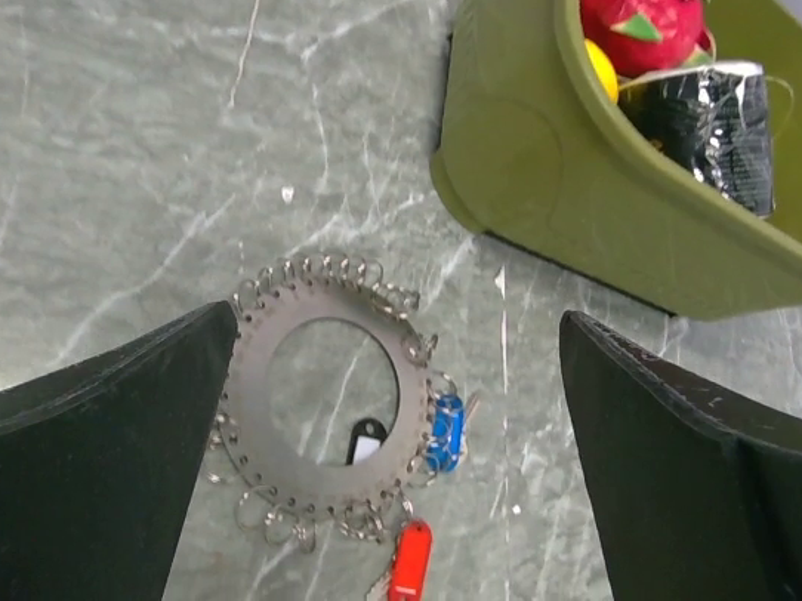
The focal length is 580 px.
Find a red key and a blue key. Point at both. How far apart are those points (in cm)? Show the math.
Red key: at (413, 552), depth ≈ 33.0 cm
Blue key: at (443, 453), depth ≈ 36.7 cm
Difference in the image plane ≈ 4.8 cm
Depth difference = 36.7 - 33.0 = 3.7 cm
Straight-line distance = √(difference in the image plane² + depth difference²) = √(4.8² + 3.7²) = 6.1 cm
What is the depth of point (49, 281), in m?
0.282
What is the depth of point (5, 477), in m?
0.069
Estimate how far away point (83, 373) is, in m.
0.096
